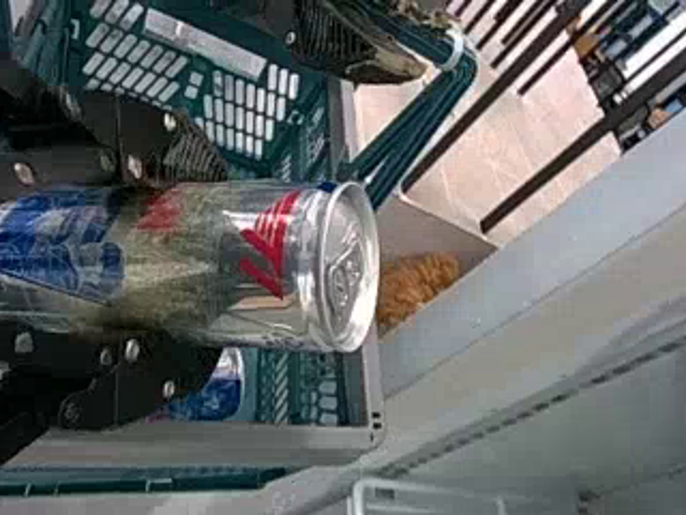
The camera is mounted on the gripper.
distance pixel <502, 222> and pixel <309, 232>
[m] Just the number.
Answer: 1.35
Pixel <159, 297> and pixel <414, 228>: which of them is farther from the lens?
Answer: pixel <414, 228>
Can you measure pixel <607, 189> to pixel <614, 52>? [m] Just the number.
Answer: 4.63
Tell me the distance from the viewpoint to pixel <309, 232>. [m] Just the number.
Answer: 0.13
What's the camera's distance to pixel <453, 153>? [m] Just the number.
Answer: 1.51
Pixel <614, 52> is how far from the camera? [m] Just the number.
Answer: 3.85
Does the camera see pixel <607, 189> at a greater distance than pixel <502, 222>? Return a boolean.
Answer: false
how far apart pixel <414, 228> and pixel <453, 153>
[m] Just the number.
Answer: 0.45
